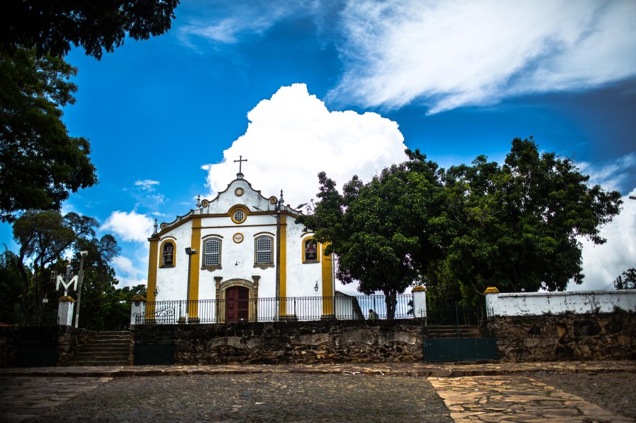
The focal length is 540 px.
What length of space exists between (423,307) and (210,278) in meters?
12.6

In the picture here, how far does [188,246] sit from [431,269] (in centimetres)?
1176

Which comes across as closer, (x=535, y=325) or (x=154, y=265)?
(x=535, y=325)

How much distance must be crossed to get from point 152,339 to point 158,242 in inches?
431

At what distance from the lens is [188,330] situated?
52.6 feet

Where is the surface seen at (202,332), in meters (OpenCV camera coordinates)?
(-3.43, 3.60, 15.95)

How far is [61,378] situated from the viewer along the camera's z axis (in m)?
12.5

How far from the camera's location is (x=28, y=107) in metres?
13.1

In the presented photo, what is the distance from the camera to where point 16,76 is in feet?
40.4

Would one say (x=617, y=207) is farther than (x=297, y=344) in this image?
Yes

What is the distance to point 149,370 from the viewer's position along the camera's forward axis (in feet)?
44.1

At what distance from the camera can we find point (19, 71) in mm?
12672

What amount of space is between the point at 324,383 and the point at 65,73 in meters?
11.1

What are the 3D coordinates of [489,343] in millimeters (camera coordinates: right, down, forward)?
(4702, 3612, 14727)

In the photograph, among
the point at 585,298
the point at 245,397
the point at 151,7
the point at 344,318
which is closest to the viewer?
the point at 151,7

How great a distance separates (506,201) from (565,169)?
2390 millimetres

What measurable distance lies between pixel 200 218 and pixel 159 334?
10794 millimetres

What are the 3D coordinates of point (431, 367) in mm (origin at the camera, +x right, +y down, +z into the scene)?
(2799, 3849, 13258)

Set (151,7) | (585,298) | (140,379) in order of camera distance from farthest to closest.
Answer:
(585,298) → (140,379) → (151,7)

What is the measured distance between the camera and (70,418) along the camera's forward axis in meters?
6.90

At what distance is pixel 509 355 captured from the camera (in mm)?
14688

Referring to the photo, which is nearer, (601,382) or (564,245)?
(601,382)

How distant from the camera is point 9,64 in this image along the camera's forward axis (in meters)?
11.6
